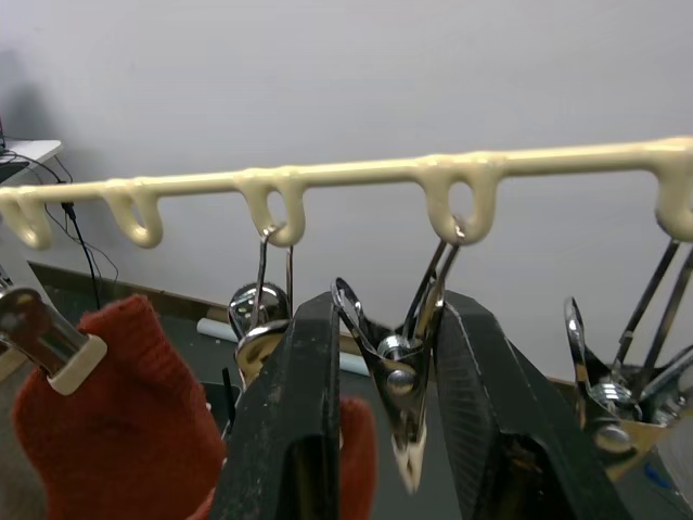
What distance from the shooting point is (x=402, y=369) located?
9.5 centimetres

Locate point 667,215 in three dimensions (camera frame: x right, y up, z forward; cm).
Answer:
(5.5, 0.8, 7.2)

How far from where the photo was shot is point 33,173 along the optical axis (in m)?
0.916

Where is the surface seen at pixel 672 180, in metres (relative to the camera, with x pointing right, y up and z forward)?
(0.054, 0.013, 0.070)

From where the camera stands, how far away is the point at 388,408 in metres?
0.103

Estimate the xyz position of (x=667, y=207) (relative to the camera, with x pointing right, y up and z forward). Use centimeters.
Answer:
(5.5, 0.9, 7.2)

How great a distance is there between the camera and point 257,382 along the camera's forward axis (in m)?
0.069

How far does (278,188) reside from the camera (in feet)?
0.296

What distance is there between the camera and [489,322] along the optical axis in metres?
0.080

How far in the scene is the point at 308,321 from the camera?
80 millimetres

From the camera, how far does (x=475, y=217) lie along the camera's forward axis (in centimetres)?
7.9

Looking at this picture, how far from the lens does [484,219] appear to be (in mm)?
79
